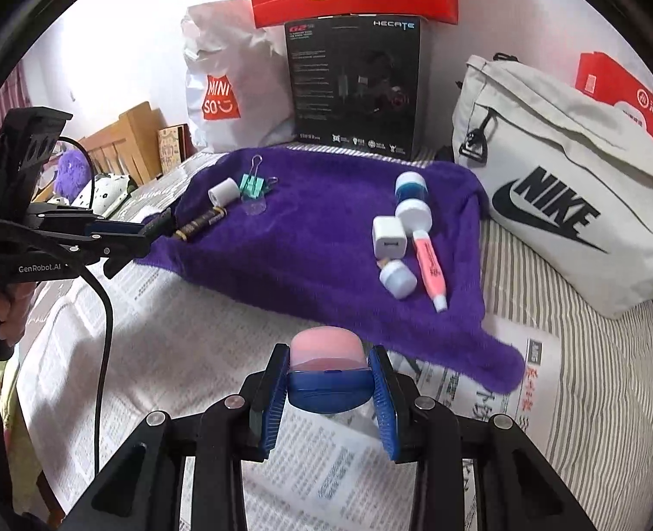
- less depth (point [267, 500] vs point [455, 297]): Point [267, 500].
- point [347, 91] depth (from camera): 342 millimeters.
- d(point [267, 500], point [336, 361]): 104 millimeters.
- viewer distance to point [351, 500]: 108 millimeters.
- estimated depth of point [508, 139]: 207 millimeters.
- direct distance point [351, 500]–point [508, 139]: 336 millimeters.
